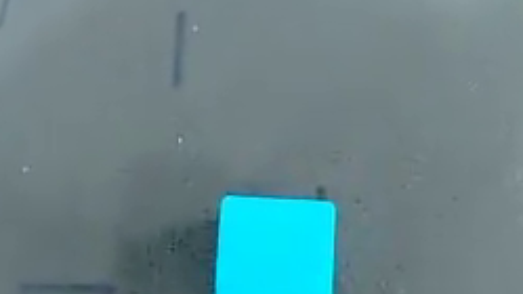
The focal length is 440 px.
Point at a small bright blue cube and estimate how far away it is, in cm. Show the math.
Pixel: (278, 242)
Edge pixels: (218, 254), (333, 258)
Size in the image = √((333 − 218)² + (258 − 254)²) = 115 px
Actual size ≈ 3.0 cm
Depth = focal length × actual size ÷ size in the image = 440 × 3.0 ÷ 115 = 11.5 cm
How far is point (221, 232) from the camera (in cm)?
11.4
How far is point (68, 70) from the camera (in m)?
0.150
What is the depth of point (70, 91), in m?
0.149
